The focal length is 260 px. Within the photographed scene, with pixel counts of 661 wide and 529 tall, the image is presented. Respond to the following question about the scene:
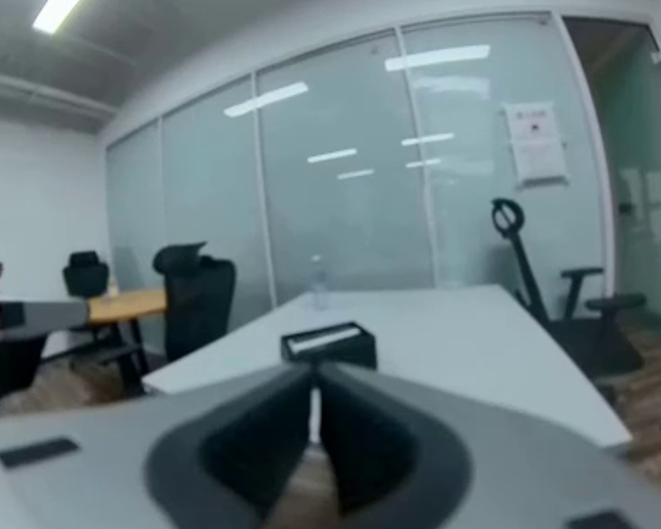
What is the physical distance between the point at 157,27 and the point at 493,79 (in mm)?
3315

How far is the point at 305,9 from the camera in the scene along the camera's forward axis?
149.4 cm

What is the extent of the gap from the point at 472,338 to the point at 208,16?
317.8 centimetres

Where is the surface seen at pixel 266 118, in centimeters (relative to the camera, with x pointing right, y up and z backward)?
(-46.1, 105.8, -170.8)

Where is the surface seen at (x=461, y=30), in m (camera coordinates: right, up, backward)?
(0.862, 1.452, -1.215)

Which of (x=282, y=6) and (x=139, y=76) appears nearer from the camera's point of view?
(x=282, y=6)

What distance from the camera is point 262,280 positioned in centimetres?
188.6

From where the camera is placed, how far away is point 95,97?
7.474 feet

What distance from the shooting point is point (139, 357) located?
1.841 m

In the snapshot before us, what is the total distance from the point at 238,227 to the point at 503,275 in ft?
5.892

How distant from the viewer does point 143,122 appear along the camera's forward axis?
2.095 metres

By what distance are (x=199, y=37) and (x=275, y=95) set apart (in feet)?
4.104

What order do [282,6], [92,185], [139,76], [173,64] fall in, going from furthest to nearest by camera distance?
[92,185], [139,76], [173,64], [282,6]

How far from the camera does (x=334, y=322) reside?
971 millimetres

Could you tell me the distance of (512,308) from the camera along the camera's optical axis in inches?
33.17

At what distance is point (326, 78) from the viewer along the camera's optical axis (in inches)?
60.33

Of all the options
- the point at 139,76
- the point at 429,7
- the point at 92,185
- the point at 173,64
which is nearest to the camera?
the point at 429,7

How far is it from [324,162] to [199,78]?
1.527m

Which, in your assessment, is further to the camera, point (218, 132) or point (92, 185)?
point (92, 185)

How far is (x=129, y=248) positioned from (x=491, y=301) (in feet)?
10.321

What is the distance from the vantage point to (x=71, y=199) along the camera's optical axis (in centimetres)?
218.7

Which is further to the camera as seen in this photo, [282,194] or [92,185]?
[92,185]

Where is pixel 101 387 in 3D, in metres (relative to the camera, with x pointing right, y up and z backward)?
(-1.862, -1.069, -1.661)
